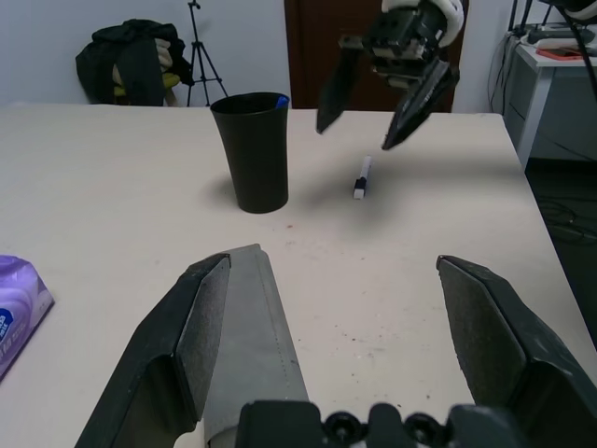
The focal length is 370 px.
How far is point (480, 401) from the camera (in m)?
0.087
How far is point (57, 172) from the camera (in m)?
0.554
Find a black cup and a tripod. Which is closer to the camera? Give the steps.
Black cup: pixel (252, 120), depth ~ 34.0 cm
Tripod: pixel (198, 46), depth ~ 211.8 cm
Comparison: 34.0 < 211.8
Closer to the camera: black cup
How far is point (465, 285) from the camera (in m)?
0.098
